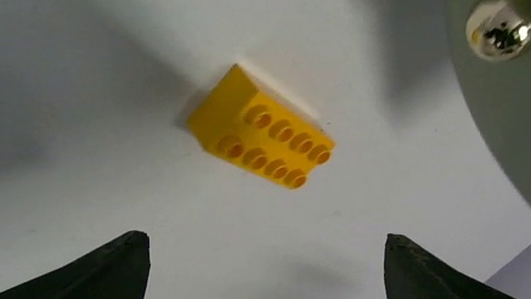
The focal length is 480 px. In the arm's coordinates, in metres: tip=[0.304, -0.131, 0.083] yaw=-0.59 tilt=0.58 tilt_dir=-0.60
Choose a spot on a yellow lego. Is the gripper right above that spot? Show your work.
Yellow lego: at (239, 124)
Spot straight below the gripper: (171, 117)
Offset right in the picture ~ 0.019 m
Offset up in the picture ~ 0.002 m
Picture right, in the arm's axes = (cos(yaw), sin(yaw)) = (cos(-0.59), sin(-0.59)) = (0.831, -0.556)
Picture up, in the arm's axes = (-sin(yaw), cos(yaw)) = (0.556, 0.831)
Move = offset right * picture right + offset up * picture up = 0.019 * (0.831, -0.556) + 0.002 * (0.556, 0.831) = (0.017, -0.009) m
New position = tip + move = (0.304, -0.131) + (0.017, -0.009) = (0.321, -0.140) m
Length of the move = sqrt(0.017**2 + (-0.009)**2) = 0.019 m
Lined up (within 0.02 m)? 0.019 < 0.02, so yes
